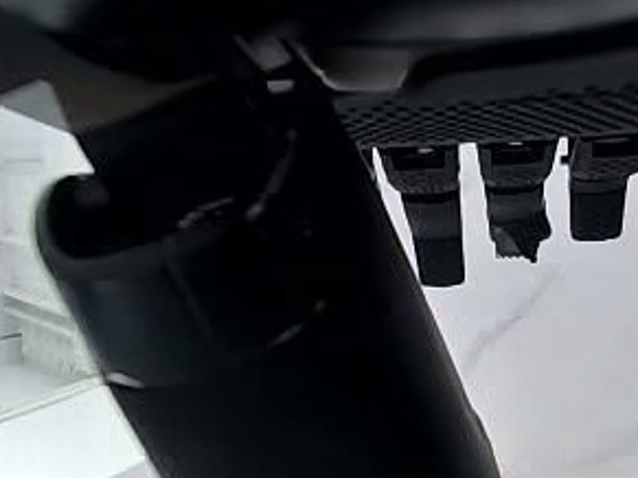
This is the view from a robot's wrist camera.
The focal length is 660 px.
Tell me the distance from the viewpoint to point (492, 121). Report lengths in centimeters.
9.3 centimeters
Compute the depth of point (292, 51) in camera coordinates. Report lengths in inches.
2.4 inches
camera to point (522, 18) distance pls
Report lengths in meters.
0.054 meters
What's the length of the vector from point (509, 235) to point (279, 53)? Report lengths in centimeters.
14.2 centimeters
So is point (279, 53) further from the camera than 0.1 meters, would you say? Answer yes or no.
No
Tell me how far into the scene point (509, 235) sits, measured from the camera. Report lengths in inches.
7.4 inches
